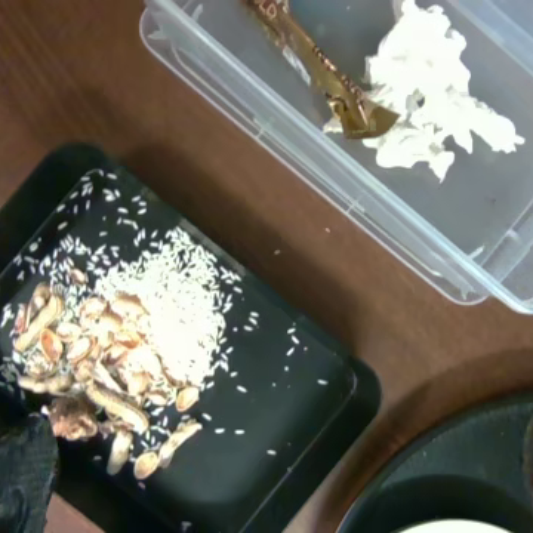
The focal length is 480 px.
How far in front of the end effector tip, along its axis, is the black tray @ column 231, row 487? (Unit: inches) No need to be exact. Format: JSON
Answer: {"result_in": 7}
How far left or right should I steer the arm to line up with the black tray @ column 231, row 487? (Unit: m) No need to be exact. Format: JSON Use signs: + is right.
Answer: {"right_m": -0.04}
